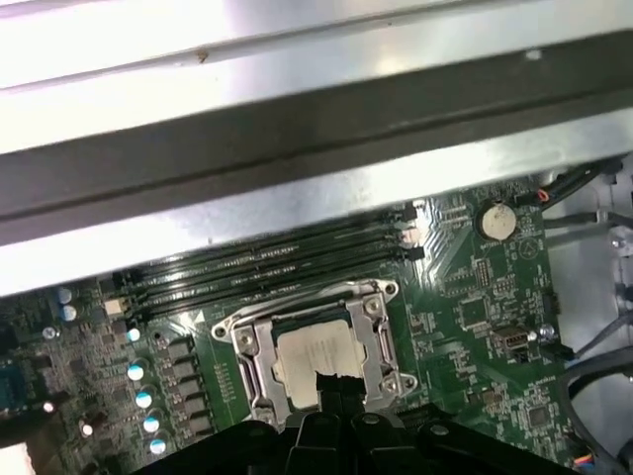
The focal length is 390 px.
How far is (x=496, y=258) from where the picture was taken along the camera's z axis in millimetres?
225

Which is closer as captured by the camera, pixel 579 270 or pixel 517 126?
pixel 517 126

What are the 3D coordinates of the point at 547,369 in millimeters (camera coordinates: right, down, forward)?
(141, 77, 236)

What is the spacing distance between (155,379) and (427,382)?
0.152 meters

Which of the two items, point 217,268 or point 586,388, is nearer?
point 217,268

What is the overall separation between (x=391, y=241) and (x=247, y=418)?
125 millimetres

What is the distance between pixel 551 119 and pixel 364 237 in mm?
152

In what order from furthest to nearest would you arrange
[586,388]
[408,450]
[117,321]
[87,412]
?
[586,388], [87,412], [117,321], [408,450]

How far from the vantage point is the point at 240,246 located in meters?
0.205

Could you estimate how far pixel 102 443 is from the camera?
0.684 ft

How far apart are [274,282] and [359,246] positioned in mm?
49

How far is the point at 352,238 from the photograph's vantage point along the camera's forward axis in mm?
211

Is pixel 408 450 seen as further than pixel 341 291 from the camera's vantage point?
No

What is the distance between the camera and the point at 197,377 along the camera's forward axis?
209 millimetres

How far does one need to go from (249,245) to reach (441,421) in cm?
12.7

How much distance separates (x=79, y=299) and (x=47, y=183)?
175 millimetres

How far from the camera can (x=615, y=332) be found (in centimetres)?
25.5

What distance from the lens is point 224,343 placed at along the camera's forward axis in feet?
0.694

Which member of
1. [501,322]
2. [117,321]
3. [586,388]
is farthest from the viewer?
[586,388]

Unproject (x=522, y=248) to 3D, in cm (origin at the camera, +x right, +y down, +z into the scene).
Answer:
(12.1, 0.3, 22.6)

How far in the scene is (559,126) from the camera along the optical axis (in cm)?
6.1

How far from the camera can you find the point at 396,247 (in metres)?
0.213

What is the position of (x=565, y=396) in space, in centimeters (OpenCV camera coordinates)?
(15.1, 9.2, 23.3)
